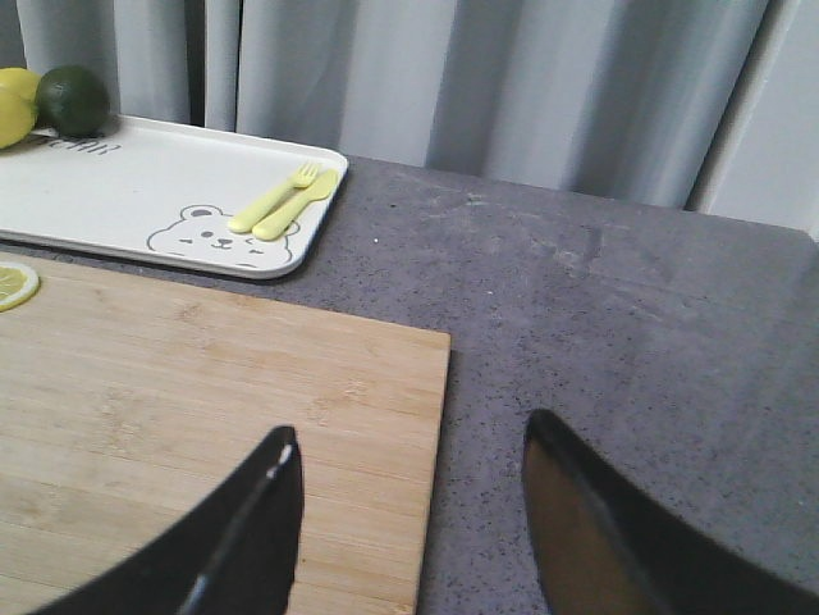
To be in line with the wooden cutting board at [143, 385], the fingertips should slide 15 centimetres to the left.
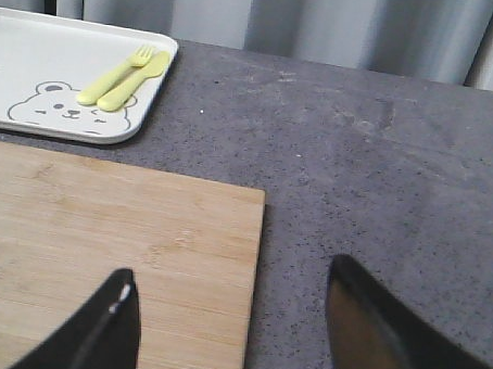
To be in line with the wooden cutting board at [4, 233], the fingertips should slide 15 centimetres to the left.
